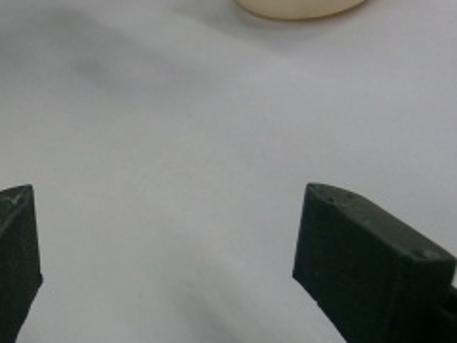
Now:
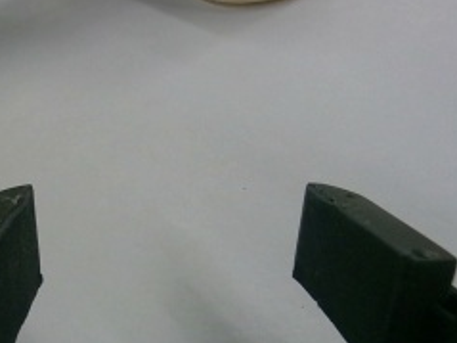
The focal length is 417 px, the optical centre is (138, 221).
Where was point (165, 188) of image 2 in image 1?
[213, 217]
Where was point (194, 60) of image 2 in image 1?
[241, 77]
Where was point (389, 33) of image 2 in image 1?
[455, 57]
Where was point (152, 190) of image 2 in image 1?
[199, 218]
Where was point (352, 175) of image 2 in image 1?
[420, 214]
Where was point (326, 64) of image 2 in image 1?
[385, 88]
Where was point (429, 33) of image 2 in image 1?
out of view
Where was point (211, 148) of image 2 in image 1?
[262, 175]
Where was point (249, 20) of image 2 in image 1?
[300, 36]
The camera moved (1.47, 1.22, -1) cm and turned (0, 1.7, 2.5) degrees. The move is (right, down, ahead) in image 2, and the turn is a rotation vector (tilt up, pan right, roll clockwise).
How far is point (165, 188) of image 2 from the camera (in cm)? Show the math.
In image 1: (213, 217)
Lens distortion: small
Without the rotation = (213, 217) rotated by (0, -1.7, -2.5) degrees = (200, 214)
Parallax in x = 200 - 165 = 35 px
Pixels from centre = 200 - 138 = 62 px
Depth = (focal length * move right - pixels from centre * move ahead) / parallax = (417 * 1.47 - 62 * (-1)) / 35 = (612.99 - (-62)) / 35 = 674.99 / 35 = 19.3 cm
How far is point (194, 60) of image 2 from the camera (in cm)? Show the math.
In image 1: (241, 77)
Lens distortion: small
Without the rotation = (241, 77) rotated by (0, -1.7, -2.5) degrees = (222, 74)
Parallax in x = 222 - 194 = 28 px
Pixels from centre = 222 - 138 = 84 px
Depth = (focal length * move right - pixels from centre * move ahead) / parallax = (417 * 1.47 - 84 * (-1)) / 28 = (612.99 - (-84)) / 28 = 696.99 / 28 = 24.9 cm
